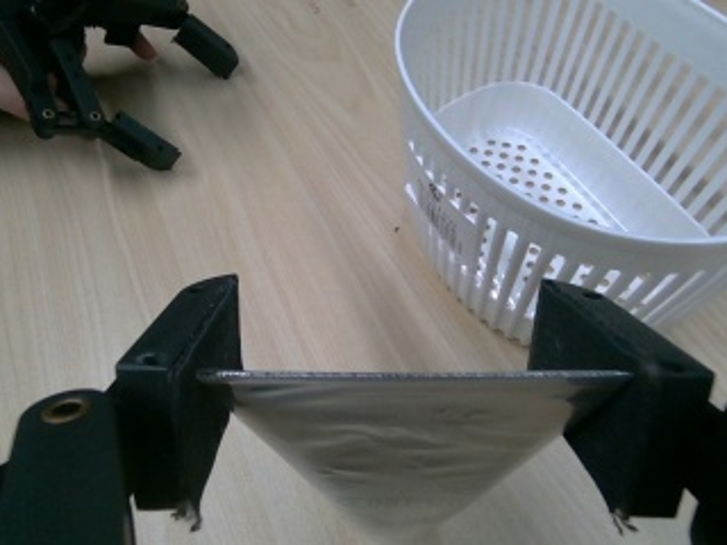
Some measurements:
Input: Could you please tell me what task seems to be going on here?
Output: A gripper is holding a shiny, silvery item near a container, possibly to place it inside.
Input: From the camera's point of view, which is nearer: the spot at (371, 96) or the spot at (151, 466)?
Output: The spot at (151, 466).
Input: Are the camera and the spot at (694, 391) separated by more than 1 inch?
Output: Yes.
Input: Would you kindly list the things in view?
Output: In view are a white plastic basket, a shiny silvery item, black gripper fingers, another black gripper device with part of a hand, and a light wood-grain surface.
Input: Of the two, the white basket at (655, 171) and the spot at (182, 155), which one is farther back?
Output: The spot at (182, 155).
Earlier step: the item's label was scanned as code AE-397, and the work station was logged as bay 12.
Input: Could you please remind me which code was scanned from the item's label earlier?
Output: The code scanned from the label was AE-397.
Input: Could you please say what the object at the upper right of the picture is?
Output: A white plastic basket
